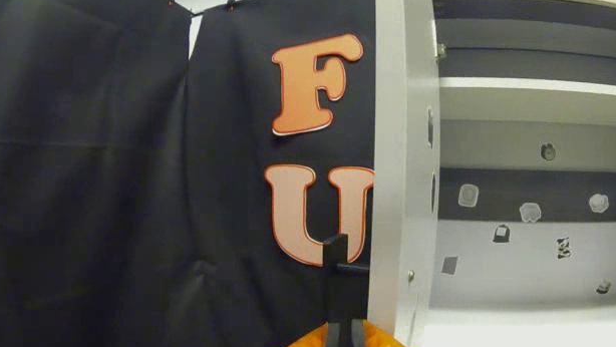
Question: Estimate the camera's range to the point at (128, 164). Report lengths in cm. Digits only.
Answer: 81.1

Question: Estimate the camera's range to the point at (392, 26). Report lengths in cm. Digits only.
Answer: 12.8

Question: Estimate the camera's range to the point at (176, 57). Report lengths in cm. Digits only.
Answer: 100.3

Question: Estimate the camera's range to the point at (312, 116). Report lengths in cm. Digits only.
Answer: 87.6

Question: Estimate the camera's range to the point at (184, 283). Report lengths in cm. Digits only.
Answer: 90.3

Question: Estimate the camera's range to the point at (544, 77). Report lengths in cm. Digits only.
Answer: 51.3

